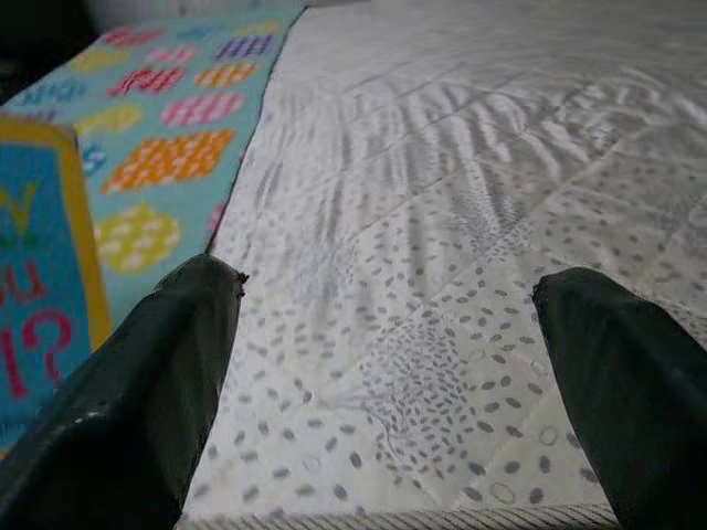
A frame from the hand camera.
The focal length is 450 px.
If I'm looking through this camera, how far away is the spot at pixel <382, 422>? Answer: 24.5 centimetres.
which is deeper the dotted mattress seen at <409, 288> or the spot at pixel <29, 330> Answer: The dotted mattress seen at <409, 288>.
Which is closer to where the photo was taken from, the spot at pixel <221, 273> or the spot at pixel <172, 158>? Answer: The spot at pixel <221, 273>.
How far is the dotted mattress seen at <409, 288> from the spot at pixel <403, 478>? Answer: 13.7 centimetres.
For this image, is the spot at pixel <272, 189> less than 20 centimetres away from the camera? Answer: No.
Looking at this photo, what's the depth of the spot at pixel <103, 205>? Answer: 47.7 centimetres.
